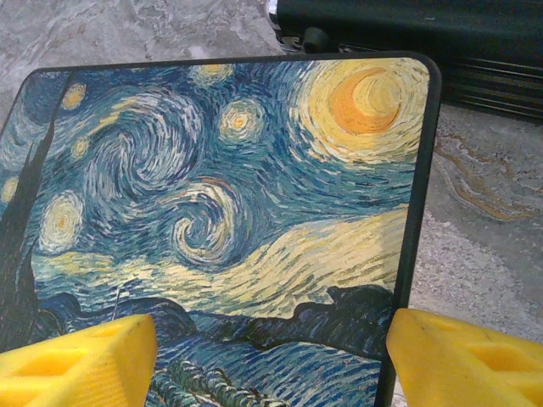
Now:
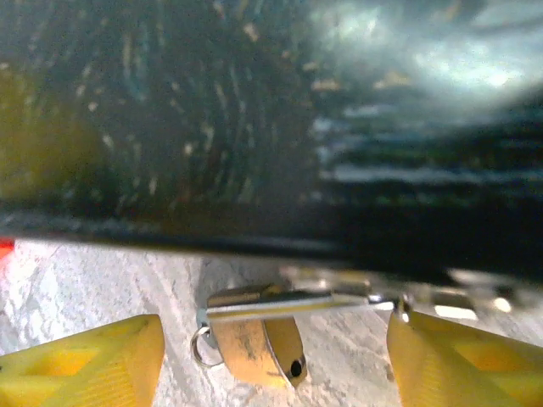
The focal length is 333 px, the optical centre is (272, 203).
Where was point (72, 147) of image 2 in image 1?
out of view
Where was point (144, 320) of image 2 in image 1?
on the gripper
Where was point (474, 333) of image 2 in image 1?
on the gripper
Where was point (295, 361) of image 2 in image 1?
out of view
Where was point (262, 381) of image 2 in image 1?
out of view
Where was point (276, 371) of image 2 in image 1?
out of view
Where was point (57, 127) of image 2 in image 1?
out of view
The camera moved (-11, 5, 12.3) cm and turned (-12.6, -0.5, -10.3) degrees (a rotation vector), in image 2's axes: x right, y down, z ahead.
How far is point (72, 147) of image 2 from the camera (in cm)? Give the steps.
In image 1: out of view, so can't triangulate
Depth by eye: about 3.9 cm
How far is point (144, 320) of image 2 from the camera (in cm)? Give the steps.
In image 1: it moves with the camera, so can't triangulate
Depth by eye: about 8.5 cm
